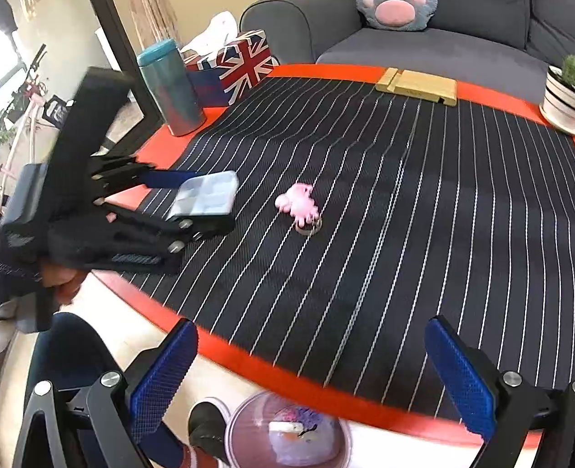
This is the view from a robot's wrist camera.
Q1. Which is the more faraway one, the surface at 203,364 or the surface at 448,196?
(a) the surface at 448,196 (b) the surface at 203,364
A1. (b)

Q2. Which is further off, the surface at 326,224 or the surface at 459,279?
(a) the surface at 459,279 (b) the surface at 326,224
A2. (b)

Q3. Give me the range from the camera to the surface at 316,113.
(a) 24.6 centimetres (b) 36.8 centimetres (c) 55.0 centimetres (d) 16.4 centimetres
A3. (b)

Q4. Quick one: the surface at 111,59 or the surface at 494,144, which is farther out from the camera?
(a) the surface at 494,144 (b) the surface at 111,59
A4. (b)

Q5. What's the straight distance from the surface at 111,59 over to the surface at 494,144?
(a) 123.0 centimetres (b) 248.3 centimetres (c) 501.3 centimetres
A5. (b)

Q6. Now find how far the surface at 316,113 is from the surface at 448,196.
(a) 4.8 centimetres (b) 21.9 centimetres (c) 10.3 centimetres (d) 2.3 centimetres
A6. (b)

